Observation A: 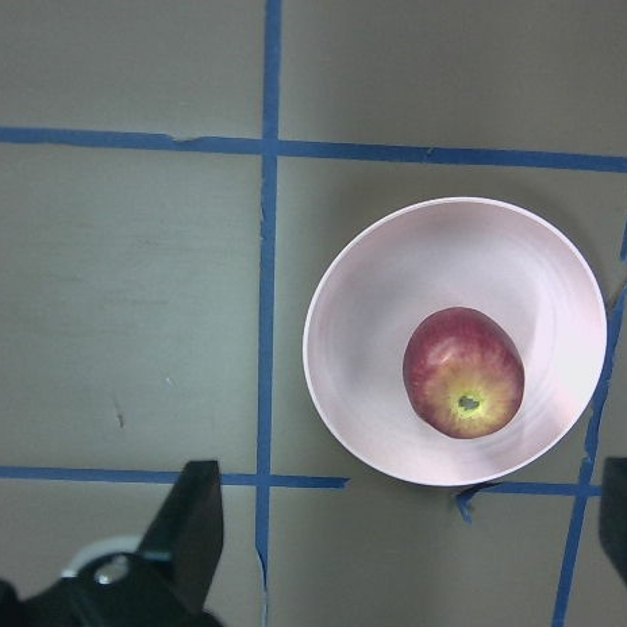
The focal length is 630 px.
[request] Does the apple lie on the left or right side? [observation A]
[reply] right
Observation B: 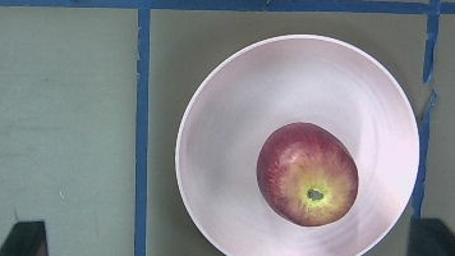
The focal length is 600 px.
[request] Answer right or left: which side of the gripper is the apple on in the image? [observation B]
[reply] right
